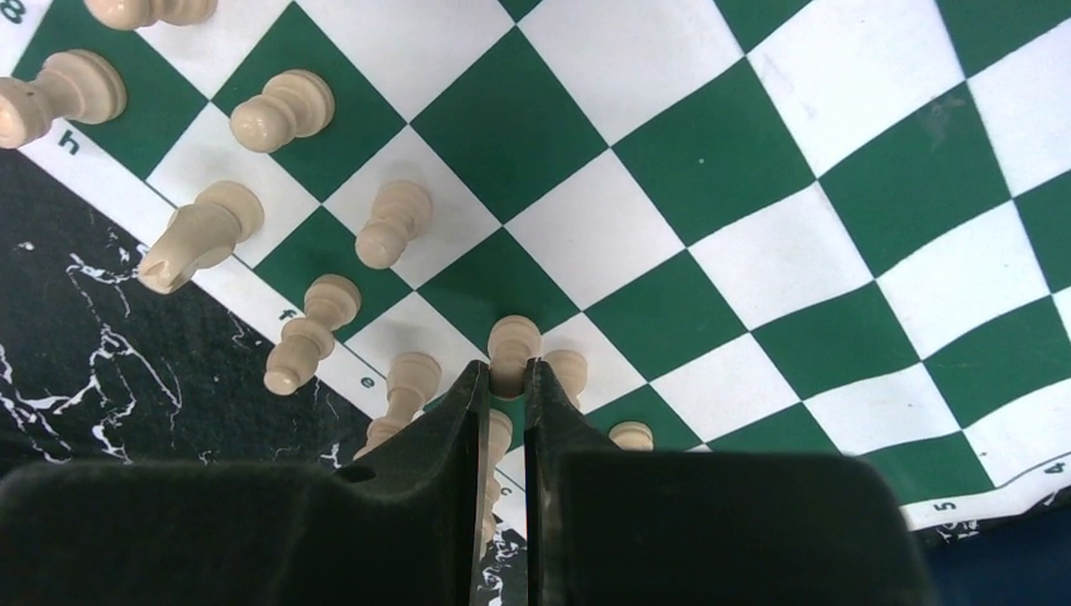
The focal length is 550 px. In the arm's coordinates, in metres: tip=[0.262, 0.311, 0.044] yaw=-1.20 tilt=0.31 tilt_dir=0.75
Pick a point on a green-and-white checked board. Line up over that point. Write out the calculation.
Green-and-white checked board: pixel (745, 182)
Spot straight below the gripper: (514, 342)
Gap right in the picture ≈ 0.060 m
Gap up in the picture ≈ 0.046 m
Picture right, in the arm's axes = (cos(yaw), sin(yaw)) = (cos(-1.20), sin(-1.20)) = (0.362, -0.932)
Picture up, in the arm's axes = (-sin(yaw), cos(yaw)) = (0.932, 0.362)
Move = gap right × picture right + gap up × picture up = 0.060 × (0.362, -0.932) + 0.046 × (0.932, 0.362) = (0.065, -0.039) m
New position = tip + move = (0.262, 0.311) + (0.065, -0.039) = (0.327, 0.272) m
Distance to move = √(0.065² + (-0.039)²) = 0.076 m
Lined up before the move (within 0.02 m)? 0.076 ≥ 0.02, so no
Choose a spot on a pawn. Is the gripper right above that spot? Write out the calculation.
Pawn: pixel (332, 296)
Spot straight below the gripper: (514, 342)
Gap right in the picture ≈ -0.056 m
Gap up in the picture ≈ 0.009 m
Picture right, in the arm's axes = (cos(yaw), sin(yaw)) = (cos(-1.20), sin(-1.20)) = (0.362, -0.932)
Picture up, in the arm's axes = (-sin(yaw), cos(yaw)) = (0.932, 0.362)
Move = gap right × picture right + gap up × picture up = -0.056 × (0.362, -0.932) + 0.009 × (0.932, 0.362) = (-0.012, 0.055) m
New position = tip + move = (0.262, 0.311) + (-0.012, 0.055) = (0.250, 0.366) m
Distance to move = √((-0.012)² + 0.055²) = 0.056 m
Lined up (within 0.02 m)? 0.056 ≥ 0.02, so no
